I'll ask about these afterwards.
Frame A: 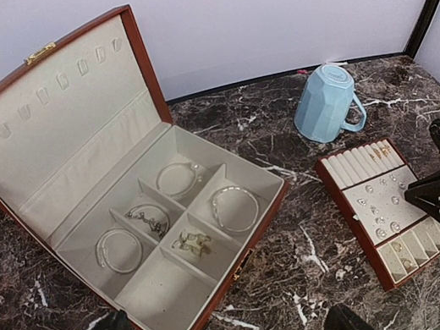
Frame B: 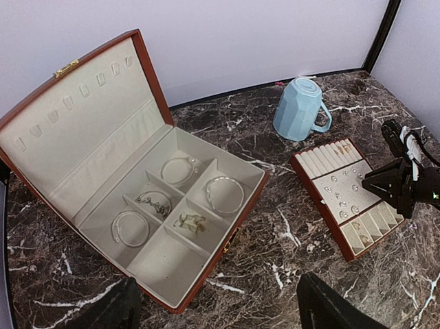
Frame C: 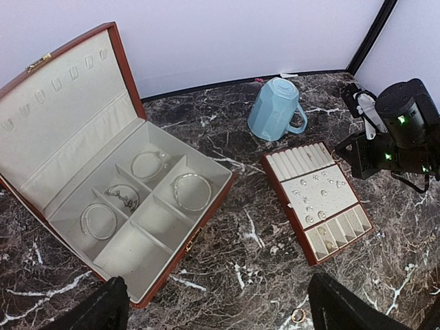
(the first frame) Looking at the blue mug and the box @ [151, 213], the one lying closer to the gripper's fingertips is the box.
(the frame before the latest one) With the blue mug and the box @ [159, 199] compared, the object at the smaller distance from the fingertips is the box.
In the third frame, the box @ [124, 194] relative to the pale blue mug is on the left.
